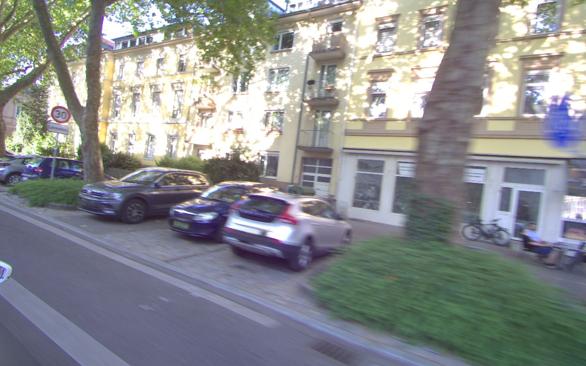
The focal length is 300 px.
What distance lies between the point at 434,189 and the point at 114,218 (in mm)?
8879

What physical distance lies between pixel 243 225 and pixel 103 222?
509cm

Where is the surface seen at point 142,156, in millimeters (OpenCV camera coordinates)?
(-14162, -3081, 28102)

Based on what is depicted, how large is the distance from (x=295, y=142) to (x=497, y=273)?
16.3 metres

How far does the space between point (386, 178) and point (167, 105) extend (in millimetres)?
20391

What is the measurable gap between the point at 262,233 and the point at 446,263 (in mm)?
3080

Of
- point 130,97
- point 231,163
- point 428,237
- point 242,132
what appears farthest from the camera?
point 130,97

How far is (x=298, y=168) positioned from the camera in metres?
19.4

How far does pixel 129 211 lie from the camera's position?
8521 mm

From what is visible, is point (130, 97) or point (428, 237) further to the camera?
point (130, 97)

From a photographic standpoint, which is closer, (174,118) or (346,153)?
(346,153)

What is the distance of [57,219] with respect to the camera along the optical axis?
8.25 meters

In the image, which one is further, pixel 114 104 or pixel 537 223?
pixel 114 104

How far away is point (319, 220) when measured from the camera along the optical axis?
21.7 ft

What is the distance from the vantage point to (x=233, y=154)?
1659cm

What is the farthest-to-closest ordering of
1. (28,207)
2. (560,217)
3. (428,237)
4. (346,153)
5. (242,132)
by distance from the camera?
(242,132) > (346,153) > (560,217) > (28,207) > (428,237)

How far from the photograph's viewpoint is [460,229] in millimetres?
5111

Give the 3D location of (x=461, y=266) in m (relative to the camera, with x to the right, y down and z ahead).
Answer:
(2.31, 1.00, 4.17)

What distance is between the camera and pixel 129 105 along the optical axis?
29621 mm

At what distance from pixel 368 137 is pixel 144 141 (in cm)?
2118

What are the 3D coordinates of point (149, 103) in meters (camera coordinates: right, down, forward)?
(-13.49, -7.84, 28.01)

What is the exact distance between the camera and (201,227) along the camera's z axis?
7.22 metres

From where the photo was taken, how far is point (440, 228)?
16.8ft
